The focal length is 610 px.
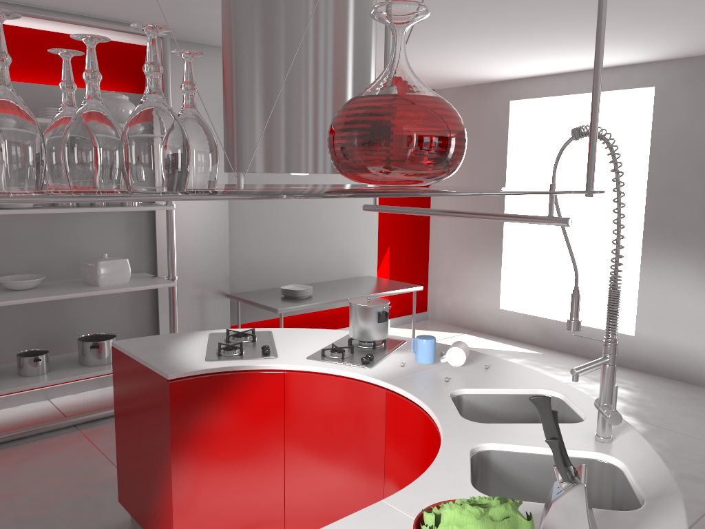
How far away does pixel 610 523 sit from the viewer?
4.51 ft

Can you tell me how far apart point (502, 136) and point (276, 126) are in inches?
169

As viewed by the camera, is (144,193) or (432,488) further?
(432,488)

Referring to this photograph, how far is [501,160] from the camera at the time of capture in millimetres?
6177

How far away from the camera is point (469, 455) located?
1.70 metres

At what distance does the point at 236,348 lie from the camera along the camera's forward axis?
262cm

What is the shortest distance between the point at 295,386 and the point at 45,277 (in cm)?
218

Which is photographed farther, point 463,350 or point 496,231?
point 496,231

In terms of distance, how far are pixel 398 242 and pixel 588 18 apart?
3.38 meters

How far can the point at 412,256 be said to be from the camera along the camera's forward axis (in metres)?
6.85

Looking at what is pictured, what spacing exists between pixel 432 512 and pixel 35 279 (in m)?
3.36

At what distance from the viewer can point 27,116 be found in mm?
496

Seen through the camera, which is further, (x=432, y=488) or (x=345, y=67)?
(x=345, y=67)

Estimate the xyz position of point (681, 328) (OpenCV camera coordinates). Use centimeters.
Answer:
(270, 52, 500)

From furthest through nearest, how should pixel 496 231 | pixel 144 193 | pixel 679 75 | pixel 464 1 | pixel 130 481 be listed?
pixel 496 231, pixel 679 75, pixel 464 1, pixel 130 481, pixel 144 193

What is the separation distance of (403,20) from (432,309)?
20.6 feet

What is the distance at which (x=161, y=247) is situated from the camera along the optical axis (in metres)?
4.51

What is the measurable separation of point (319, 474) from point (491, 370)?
825 millimetres

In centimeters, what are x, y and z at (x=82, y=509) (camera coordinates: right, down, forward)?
(-133, 121, 301)

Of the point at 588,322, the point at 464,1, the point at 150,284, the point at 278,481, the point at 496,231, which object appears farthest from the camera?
the point at 496,231

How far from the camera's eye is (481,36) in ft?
13.8

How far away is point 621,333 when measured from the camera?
539cm

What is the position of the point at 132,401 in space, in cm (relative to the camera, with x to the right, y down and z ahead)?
(-96, 59, 265)
